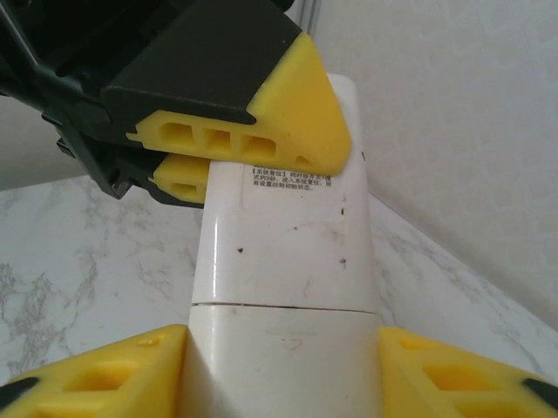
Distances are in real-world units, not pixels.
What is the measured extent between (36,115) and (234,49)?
59.7cm

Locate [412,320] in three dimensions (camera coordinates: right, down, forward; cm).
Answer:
(17.8, 14.5, 45.4)

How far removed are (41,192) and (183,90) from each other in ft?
1.869

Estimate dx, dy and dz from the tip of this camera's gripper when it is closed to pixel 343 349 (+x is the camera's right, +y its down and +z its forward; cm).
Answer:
(1.5, -0.2, -0.8)

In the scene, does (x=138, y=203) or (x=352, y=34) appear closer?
(x=138, y=203)

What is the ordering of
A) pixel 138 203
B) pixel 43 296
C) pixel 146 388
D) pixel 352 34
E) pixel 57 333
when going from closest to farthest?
pixel 146 388
pixel 57 333
pixel 43 296
pixel 138 203
pixel 352 34

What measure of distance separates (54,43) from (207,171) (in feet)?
0.178

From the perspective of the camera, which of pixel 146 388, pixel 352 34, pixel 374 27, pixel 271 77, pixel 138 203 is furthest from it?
pixel 352 34

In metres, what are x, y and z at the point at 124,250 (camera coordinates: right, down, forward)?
(-0.213, 0.053, 0.471)

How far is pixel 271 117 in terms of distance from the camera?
88mm

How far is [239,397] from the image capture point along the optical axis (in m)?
0.077

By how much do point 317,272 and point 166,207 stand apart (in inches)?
19.74

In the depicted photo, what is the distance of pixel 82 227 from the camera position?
1.615ft

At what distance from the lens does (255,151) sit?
0.101m

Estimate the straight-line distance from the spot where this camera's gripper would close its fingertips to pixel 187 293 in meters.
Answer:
0.366

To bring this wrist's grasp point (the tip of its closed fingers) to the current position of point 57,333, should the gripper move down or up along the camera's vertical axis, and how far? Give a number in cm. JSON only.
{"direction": "down", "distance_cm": 9.6}

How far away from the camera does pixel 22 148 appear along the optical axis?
0.558 meters

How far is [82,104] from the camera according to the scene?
90 millimetres

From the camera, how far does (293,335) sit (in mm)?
84

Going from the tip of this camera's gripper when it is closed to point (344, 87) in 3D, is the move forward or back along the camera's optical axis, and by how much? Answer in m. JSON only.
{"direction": "forward", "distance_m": 0.037}

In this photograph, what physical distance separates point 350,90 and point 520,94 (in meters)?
0.449

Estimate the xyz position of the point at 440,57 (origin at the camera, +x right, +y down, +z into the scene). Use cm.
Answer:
(24.9, -23.9, 52.4)

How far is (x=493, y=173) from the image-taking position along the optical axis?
50.6 centimetres

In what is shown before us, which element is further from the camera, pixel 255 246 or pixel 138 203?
pixel 138 203

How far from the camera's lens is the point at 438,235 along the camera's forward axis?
60.3cm

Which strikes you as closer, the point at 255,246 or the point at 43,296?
the point at 255,246

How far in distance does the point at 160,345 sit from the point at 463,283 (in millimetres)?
551
